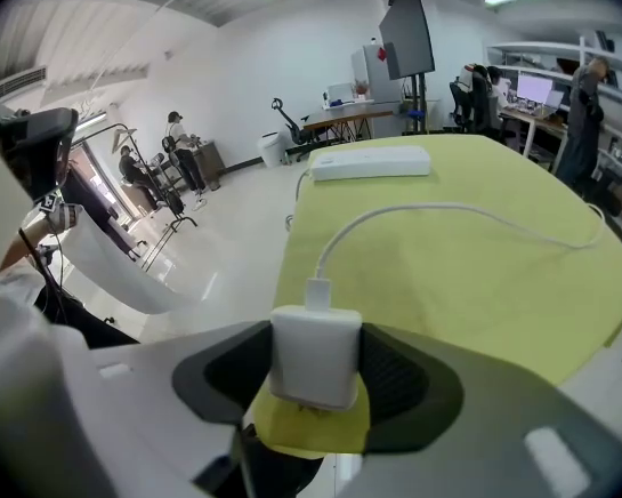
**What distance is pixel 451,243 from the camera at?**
It's about 15 cm away.

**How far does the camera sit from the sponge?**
I can't tell, because I don't see any sponge.

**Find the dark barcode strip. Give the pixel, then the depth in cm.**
I can't tell, because I don't see any dark barcode strip.

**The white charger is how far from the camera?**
About 8 cm from the camera.

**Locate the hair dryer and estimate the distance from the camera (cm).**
The camera can't see the hair dryer from here.

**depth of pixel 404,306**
Estimated at 13 cm.

